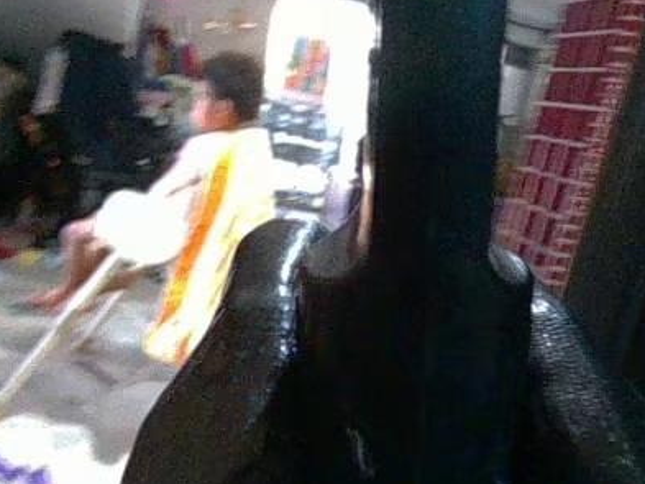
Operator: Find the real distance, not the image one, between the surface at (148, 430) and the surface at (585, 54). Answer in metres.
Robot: 0.939m.
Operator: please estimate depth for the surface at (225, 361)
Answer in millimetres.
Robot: 64mm.
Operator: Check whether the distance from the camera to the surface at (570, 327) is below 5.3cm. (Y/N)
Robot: N.
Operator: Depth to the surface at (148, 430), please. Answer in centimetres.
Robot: 6.2cm.
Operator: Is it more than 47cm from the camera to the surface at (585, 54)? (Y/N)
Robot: Y.
